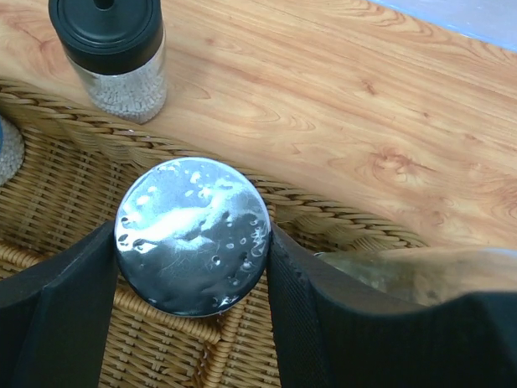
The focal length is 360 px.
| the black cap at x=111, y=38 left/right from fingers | 4.6 cm to the left |
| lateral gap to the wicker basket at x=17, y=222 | 13.5 cm to the left |
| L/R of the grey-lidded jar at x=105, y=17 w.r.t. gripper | left |
